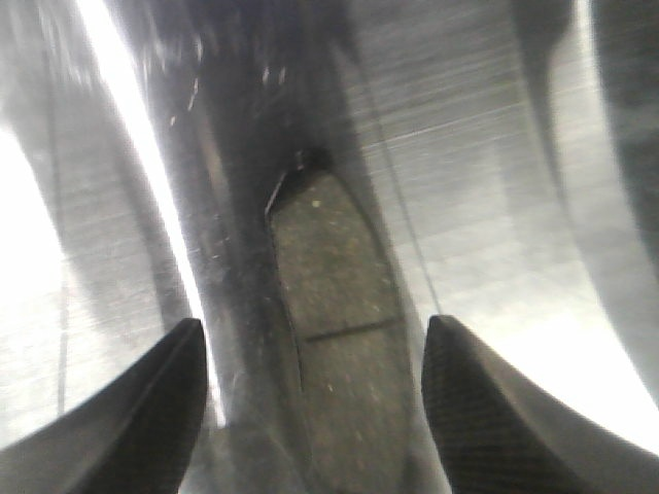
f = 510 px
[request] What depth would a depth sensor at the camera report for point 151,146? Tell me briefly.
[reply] Measured from the camera, point 151,146 is 0.163 m away.
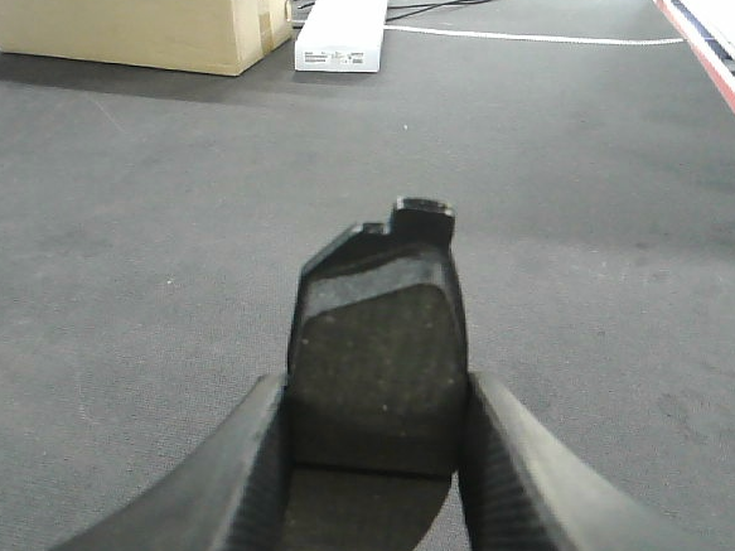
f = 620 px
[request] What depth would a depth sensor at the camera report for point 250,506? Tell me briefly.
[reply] Measured from the camera, point 250,506 is 0.084 m away.
